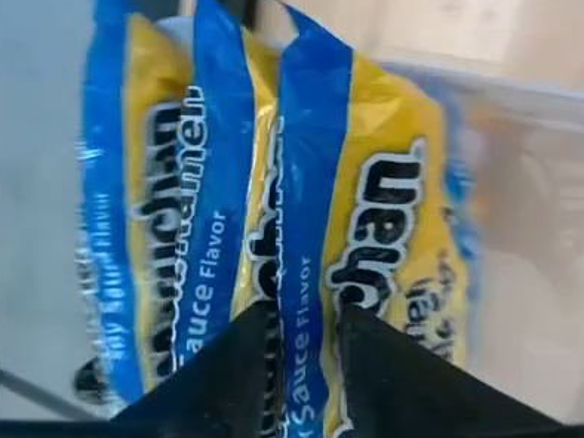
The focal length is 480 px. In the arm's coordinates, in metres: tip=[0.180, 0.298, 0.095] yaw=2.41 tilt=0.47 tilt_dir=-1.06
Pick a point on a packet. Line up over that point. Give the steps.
Packet: pixel (138, 71)
Where the gripper would land: (300, 321)
Gap right in the image ≈ -0.051 m
Gap up in the image ≈ 0.059 m
Image right, in the arm's axes = (cos(yaw), sin(yaw)) = (cos(2.41), sin(2.41)) = (-0.744, 0.668)
Image up, in the arm's axes = (-sin(yaw), cos(yaw)) = (-0.668, -0.744)
Move = gap right × image right + gap up × image up = -0.051 × (-0.744, 0.668) + 0.059 × (-0.668, -0.744) = (-0.001, -0.078) m
Target = tip + move = (0.180, 0.298) + (-0.001, -0.078) = (0.179, 0.220) m
Distance to move = √((-0.001)² + (-0.078)²) = 0.078 m
Lined up to begin with (within 0.02 m)? 0.078 ≥ 0.02, so no
